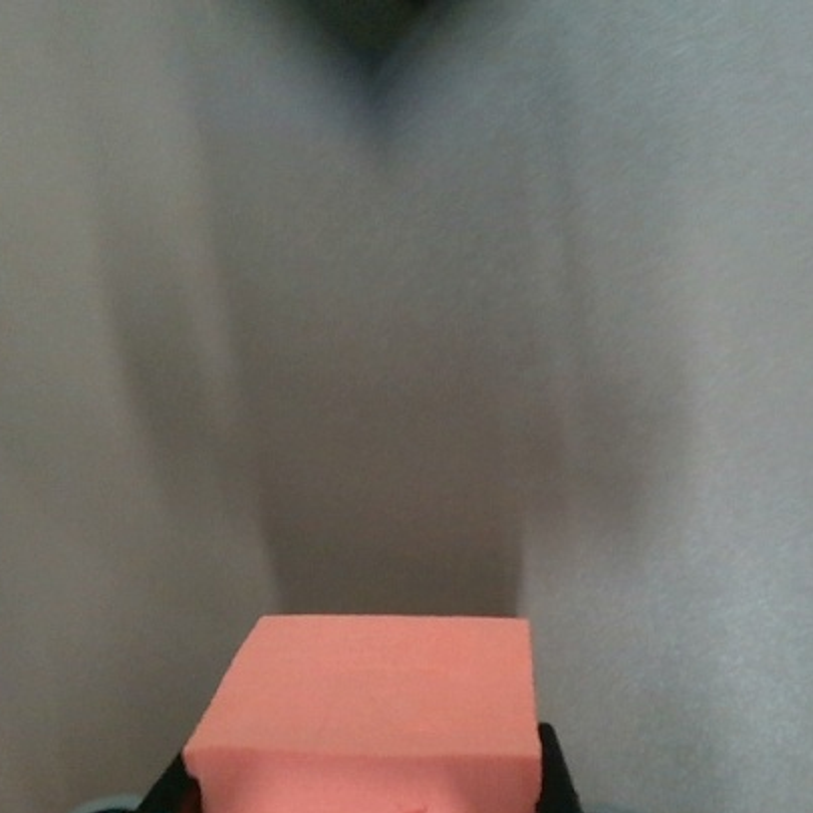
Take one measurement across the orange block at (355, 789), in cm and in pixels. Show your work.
Real size ≈ 5.5 cm
Endpoints: (203, 789), (538, 789)
Size in pixels = 538 − 203 = 335 px
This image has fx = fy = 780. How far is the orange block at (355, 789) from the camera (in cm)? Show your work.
Depth = focal length × real size / size in pixels = 780 × 5.5 / 335 = 12.8 cm
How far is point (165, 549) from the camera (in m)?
0.225
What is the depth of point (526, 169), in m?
0.183
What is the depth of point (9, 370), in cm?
22.4
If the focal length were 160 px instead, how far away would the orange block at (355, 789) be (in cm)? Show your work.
Depth = focal length × real size / size in pixels = 160 × 5.5 / 335 = 2.6 cm
